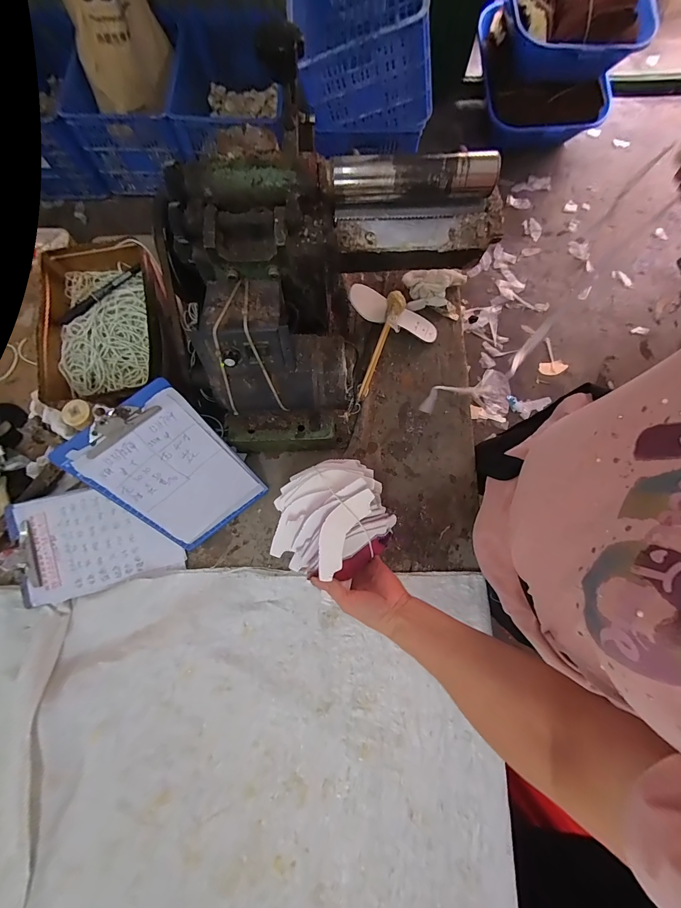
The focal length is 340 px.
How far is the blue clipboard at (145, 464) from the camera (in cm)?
44.3
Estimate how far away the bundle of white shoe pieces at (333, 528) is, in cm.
44.3
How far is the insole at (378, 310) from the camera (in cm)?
56.2
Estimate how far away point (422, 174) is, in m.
0.331
